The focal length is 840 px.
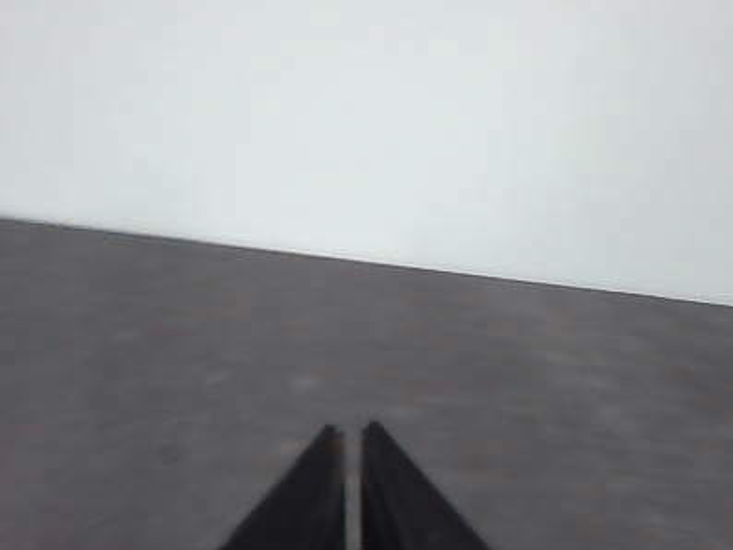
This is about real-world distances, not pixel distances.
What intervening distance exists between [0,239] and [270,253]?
23.8 cm

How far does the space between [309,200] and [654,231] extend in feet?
1.211

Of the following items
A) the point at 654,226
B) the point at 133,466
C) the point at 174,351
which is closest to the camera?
the point at 133,466

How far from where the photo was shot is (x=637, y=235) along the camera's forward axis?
0.882 meters

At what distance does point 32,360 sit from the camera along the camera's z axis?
1.926 ft

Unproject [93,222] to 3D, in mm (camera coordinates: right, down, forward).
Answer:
(-248, -48, 758)

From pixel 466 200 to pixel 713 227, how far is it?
279mm

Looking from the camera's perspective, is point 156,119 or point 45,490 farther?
point 156,119

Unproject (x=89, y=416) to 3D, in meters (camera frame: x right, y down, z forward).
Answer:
(-0.182, 0.093, 0.553)

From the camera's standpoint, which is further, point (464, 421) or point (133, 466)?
point (464, 421)

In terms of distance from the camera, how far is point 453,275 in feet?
2.805

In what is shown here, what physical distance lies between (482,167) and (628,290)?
0.779 ft

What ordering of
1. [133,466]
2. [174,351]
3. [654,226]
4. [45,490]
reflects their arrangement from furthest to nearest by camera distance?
[654,226]
[174,351]
[133,466]
[45,490]

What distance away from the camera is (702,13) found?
0.768 meters

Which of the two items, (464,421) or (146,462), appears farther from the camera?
(464,421)

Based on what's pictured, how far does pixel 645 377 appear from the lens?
0.767 m

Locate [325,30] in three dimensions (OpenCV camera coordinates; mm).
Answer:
(-35, -209, 710)

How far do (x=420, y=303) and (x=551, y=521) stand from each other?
266 millimetres

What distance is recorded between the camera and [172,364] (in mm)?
620

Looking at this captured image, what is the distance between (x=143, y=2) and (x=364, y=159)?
0.238 metres

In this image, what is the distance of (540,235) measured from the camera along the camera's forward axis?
0.860 meters

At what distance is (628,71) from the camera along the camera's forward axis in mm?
783

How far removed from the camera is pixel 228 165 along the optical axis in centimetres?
75.6
